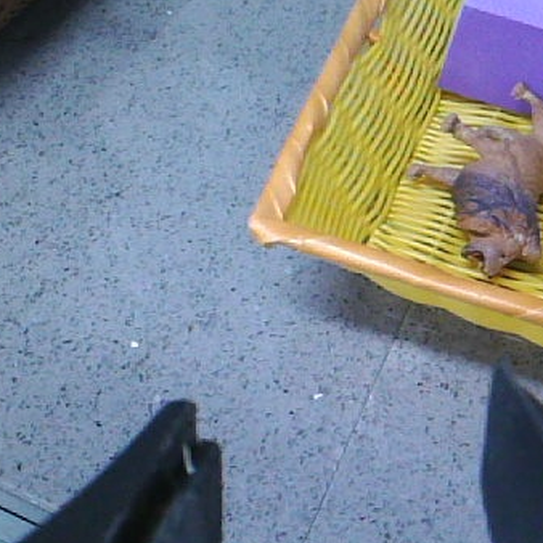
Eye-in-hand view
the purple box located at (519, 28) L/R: Right
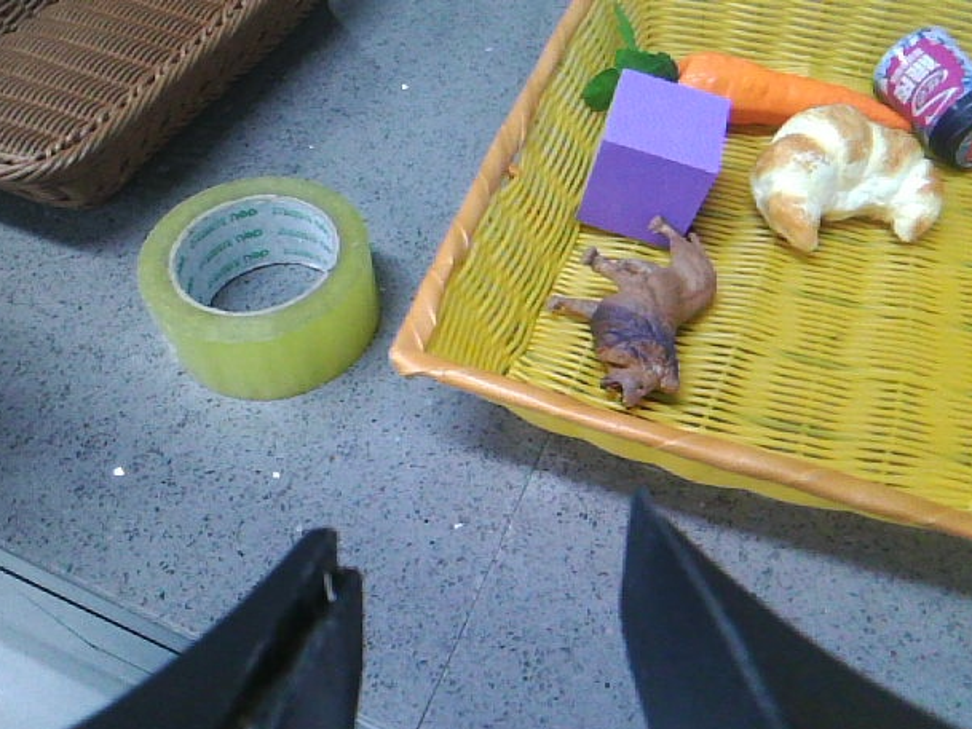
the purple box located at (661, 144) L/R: Right
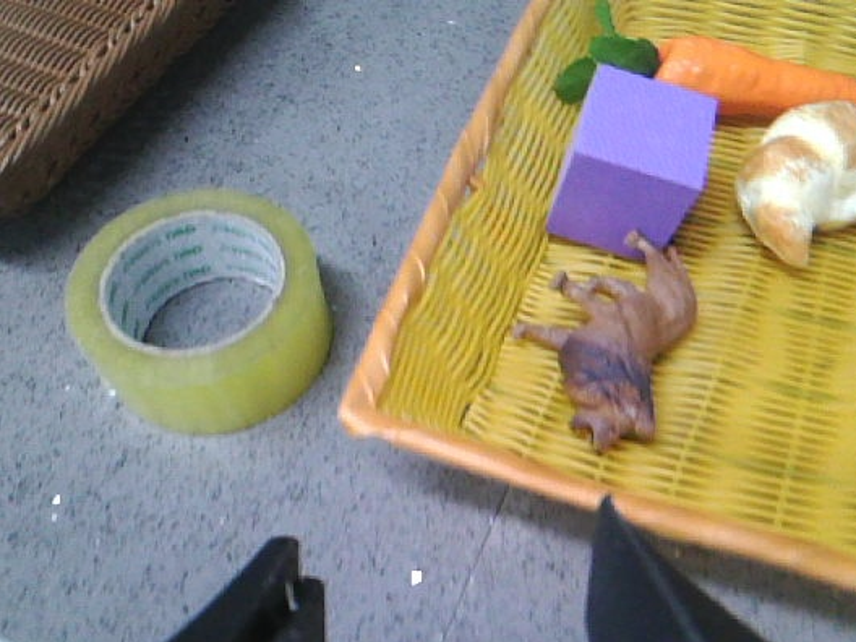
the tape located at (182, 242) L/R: Left
